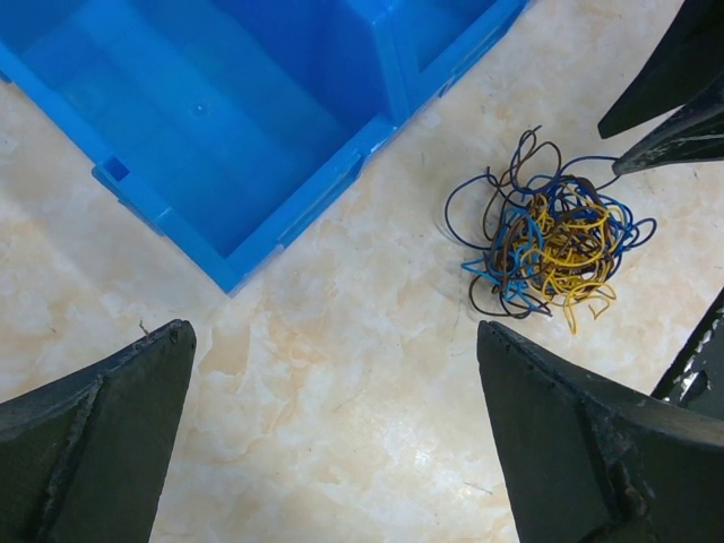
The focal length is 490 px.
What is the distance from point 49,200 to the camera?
30.8 cm

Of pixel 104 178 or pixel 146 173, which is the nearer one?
pixel 104 178

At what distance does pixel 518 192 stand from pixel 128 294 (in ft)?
0.913

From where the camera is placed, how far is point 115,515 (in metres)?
0.096

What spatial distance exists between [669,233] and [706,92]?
0.160m

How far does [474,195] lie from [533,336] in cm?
10.7

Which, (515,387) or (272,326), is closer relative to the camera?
(515,387)

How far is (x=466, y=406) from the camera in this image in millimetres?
332

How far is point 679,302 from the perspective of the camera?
366mm

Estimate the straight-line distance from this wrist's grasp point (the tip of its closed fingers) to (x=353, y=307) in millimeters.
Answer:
181

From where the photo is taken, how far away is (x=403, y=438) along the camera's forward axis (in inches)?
12.69

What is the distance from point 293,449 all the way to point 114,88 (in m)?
0.270

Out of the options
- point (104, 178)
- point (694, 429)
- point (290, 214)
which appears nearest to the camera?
point (694, 429)

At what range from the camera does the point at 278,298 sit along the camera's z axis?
322mm

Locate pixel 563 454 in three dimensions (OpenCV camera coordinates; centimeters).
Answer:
(3.8, 3.5, 9.5)

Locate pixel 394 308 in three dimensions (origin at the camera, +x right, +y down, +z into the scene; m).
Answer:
(0.021, 0.025, 0.334)

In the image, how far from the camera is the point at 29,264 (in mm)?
301

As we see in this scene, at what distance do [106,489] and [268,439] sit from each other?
0.743 ft

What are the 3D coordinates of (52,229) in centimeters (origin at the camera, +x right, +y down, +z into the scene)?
(-20.2, -2.8, 30.6)

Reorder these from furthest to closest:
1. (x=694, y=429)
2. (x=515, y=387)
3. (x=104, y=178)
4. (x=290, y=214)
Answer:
(x=290, y=214) > (x=104, y=178) > (x=515, y=387) > (x=694, y=429)

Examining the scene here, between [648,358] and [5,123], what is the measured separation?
1.550ft

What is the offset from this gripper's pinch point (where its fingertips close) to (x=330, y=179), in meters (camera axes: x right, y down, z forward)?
(-0.009, -0.072, 0.133)

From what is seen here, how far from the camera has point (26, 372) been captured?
292mm

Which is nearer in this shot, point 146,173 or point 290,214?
point 290,214

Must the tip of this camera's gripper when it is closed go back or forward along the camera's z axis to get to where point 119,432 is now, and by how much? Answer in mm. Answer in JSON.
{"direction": "back", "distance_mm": 52}

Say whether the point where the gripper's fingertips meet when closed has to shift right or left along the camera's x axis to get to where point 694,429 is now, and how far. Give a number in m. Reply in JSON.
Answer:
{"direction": "right", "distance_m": 0.062}

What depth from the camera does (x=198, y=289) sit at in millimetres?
315
